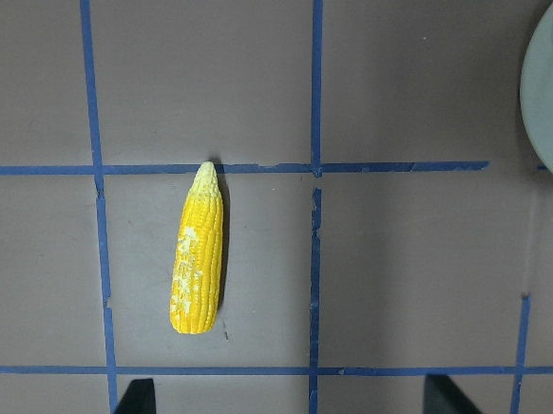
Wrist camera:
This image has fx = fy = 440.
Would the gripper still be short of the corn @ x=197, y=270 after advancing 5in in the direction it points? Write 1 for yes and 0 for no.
1
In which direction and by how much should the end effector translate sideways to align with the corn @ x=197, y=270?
2.8in to the left
